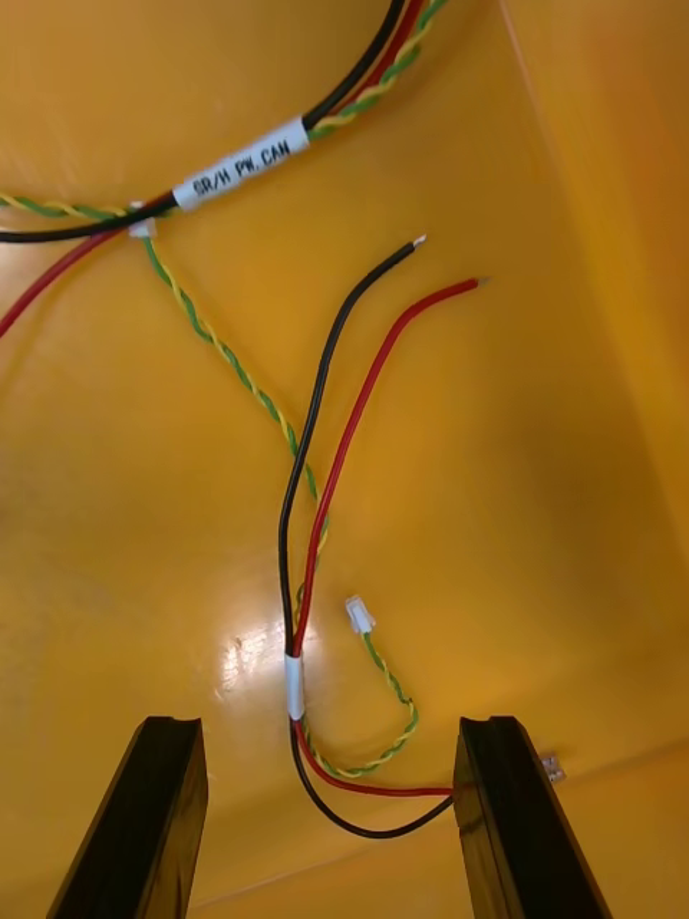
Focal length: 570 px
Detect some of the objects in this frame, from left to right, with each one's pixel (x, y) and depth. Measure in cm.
white plastic connector: [145, 229]; 10.1 cm
white plastic connector: [293, 666]; 14.5 cm
red and black cable: [293, 642]; 14.3 cm
white plastic connector: [362, 622]; 13.7 cm
yellow green twisted wire: [368, 98]; 8.9 cm
red and black cable: [394, 32]; 9.1 cm

